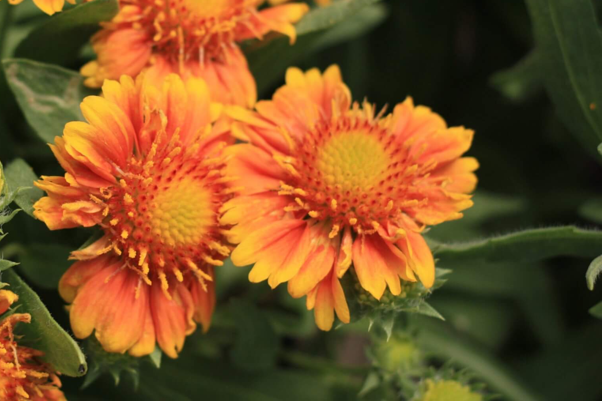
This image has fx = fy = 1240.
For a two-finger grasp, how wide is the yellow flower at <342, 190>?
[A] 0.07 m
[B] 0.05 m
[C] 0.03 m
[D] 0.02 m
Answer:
A
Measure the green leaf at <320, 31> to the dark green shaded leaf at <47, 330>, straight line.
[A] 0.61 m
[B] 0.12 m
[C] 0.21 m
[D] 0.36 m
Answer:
B
